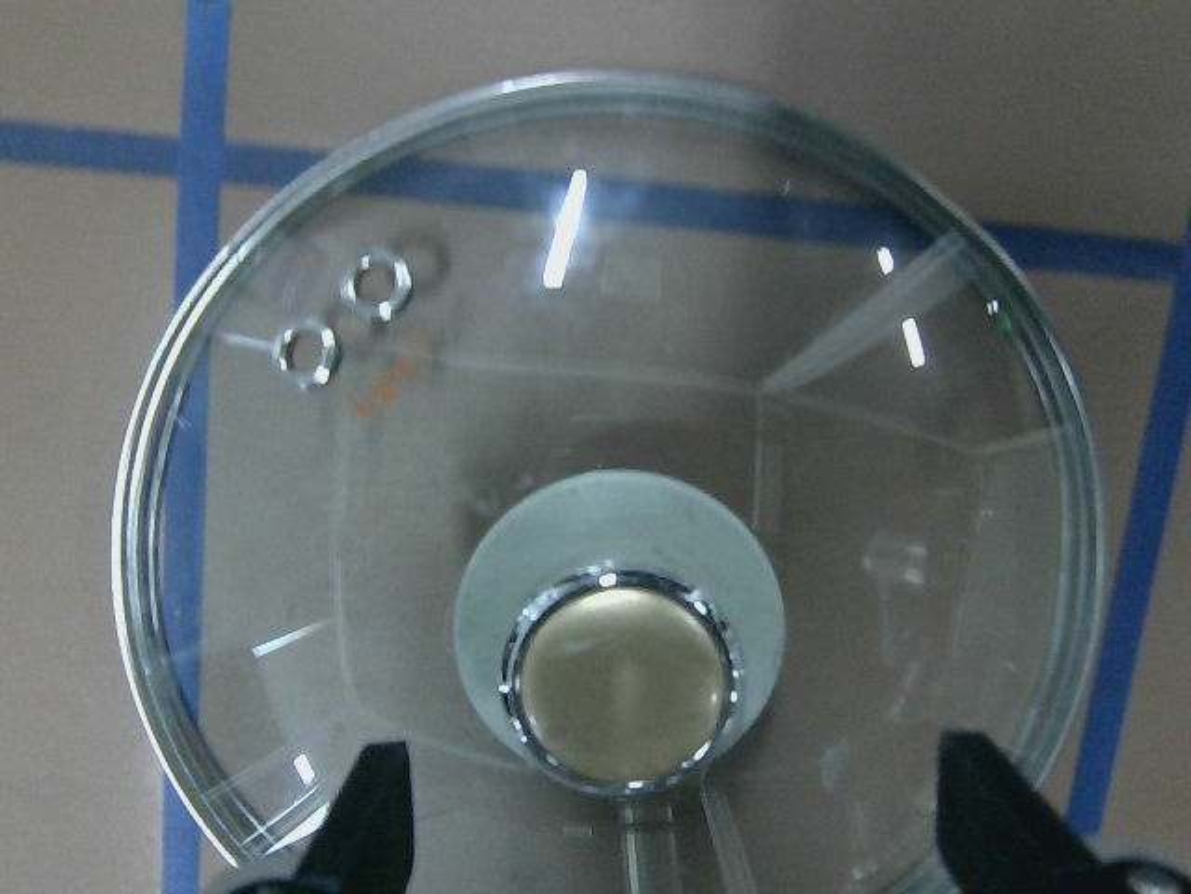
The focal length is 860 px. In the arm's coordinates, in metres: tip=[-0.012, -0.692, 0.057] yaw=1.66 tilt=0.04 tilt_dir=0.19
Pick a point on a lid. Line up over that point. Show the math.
Lid: at (609, 447)
Where the gripper would land: (667, 759)
Error right in the picture ≈ -0.010 m
Error up in the picture ≈ 0.050 m
Picture right, in the arm's axes = (cos(yaw), sin(yaw)) = (cos(1.66), sin(1.66)) = (-0.089, 0.996)
Picture up, in the arm's axes = (-sin(yaw), cos(yaw)) = (-0.996, -0.089)
Move = error right × picture right + error up × picture up = -0.010 × (-0.089, 0.996) + 0.050 × (-0.996, -0.089) = (-0.049, -0.014) m
New position = tip + move = (-0.012, -0.692) + (-0.049, -0.014) = (-0.061, -0.706) m
Length of the move = √((-0.049)² + (-0.014)²) = 0.051 m
Lined up already (within 0.02 m)? 0.051 ≥ 0.02, so no
